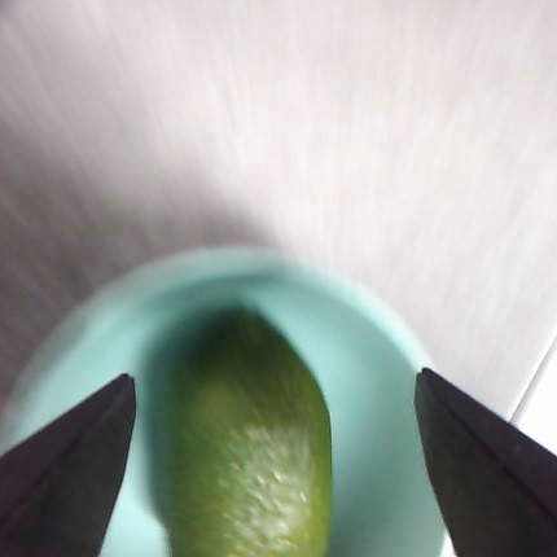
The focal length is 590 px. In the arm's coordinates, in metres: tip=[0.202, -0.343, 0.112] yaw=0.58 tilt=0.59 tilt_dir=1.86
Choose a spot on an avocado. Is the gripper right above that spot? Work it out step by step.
Avocado: pixel (249, 455)
Spot straight below the gripper: (253, 383)
Gap right in the image ≈ -0.001 m
Gap up in the image ≈ -0.018 m
Image right, in the arm's axes = (cos(yaw), sin(yaw)) = (cos(0.58), sin(0.58)) = (0.836, 0.548)
Image up, in the arm's axes = (-sin(yaw), cos(yaw)) = (-0.548, 0.836)
Move = gap right · image right + gap up · image up = -0.001 · (0.836, 0.548) + (-0.018) · (-0.548, 0.836) = (0.009, -0.016) m
Goal = tip + move = (0.202, -0.343) + (0.009, -0.016) = (0.211, -0.359) m
Distance to move = √(0.009² + (-0.016)²) = 0.018 m
Lined up (within 0.02 m)? 0.018 < 0.02, so yes
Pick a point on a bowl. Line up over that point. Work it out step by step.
Bowl: pixel (372, 364)
Spot straight below the gripper: (253, 383)
Gap right in the image ≈ 0.038 m
Gap up in the image ≈ 0.005 m
Image right, in the arm's axes = (cos(yaw), sin(yaw)) = (cos(0.58), sin(0.58)) = (0.836, 0.548)
Image up, in the arm's axes = (-sin(yaw), cos(yaw)) = (-0.548, 0.836)
Move = gap right · image right + gap up · image up = 0.038 · (0.836, 0.548) + 0.005 · (-0.548, 0.836) = (0.029, 0.025) m
Goal = tip + move = (0.202, -0.343) + (0.029, 0.025) = (0.231, -0.318) m
Distance to move = √(0.029² + 0.025²) = 0.038 m
Lined up to begin with (within 0.02 m)? 0.038 ≥ 0.02, so no
